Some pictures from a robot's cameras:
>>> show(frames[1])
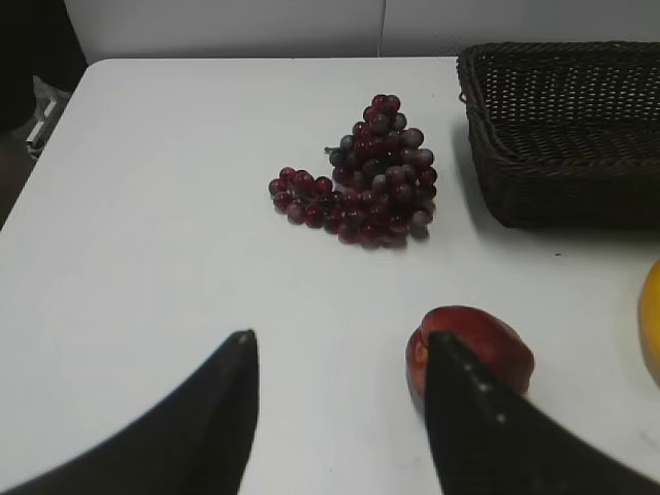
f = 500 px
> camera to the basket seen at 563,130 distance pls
I'd estimate 54.8 cm.
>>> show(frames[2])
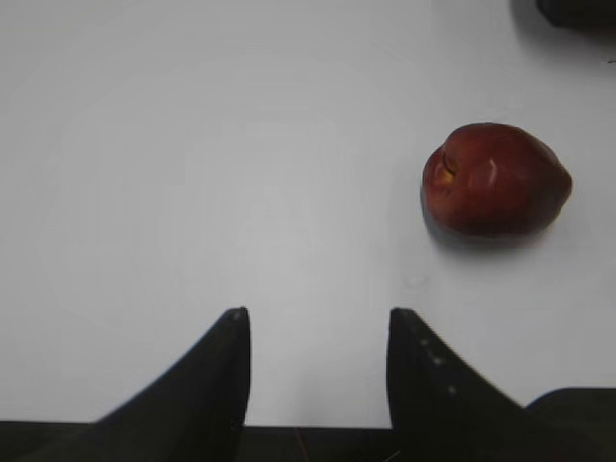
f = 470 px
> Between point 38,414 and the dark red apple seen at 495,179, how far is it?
Looks like 29.7 cm.
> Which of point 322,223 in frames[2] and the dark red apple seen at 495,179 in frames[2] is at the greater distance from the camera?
Point 322,223 in frames[2] is further.
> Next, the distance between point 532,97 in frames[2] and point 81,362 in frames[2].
Best guess: 36.1 cm.
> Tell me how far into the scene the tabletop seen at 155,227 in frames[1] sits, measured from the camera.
Estimated at 47.8 cm.
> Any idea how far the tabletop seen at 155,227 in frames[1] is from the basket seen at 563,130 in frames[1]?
Around 43.4 cm, point to point.
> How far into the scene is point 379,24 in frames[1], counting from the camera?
Around 67.3 cm.
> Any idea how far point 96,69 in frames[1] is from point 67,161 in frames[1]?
Around 17.7 cm, point to point.
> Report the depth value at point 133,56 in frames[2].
The depth is 38.7 cm.
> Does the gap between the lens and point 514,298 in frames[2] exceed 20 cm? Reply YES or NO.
YES.
